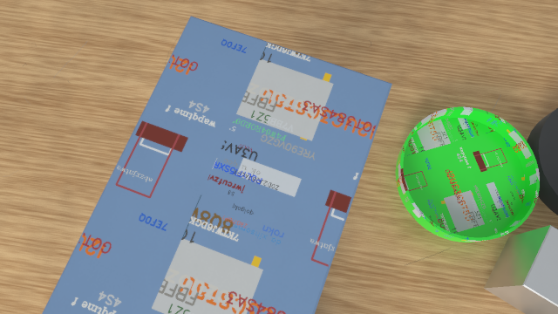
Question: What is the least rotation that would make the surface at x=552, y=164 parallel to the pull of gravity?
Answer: About 90 deg

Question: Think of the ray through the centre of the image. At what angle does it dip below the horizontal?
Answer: About 73 deg

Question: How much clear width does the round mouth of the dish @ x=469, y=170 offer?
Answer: About 111 mm

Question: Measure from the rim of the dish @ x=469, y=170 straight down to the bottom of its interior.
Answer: About 17 mm

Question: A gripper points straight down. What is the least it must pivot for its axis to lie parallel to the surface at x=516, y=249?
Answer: About 0 deg

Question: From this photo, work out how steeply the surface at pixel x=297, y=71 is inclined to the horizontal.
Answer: About 0 deg

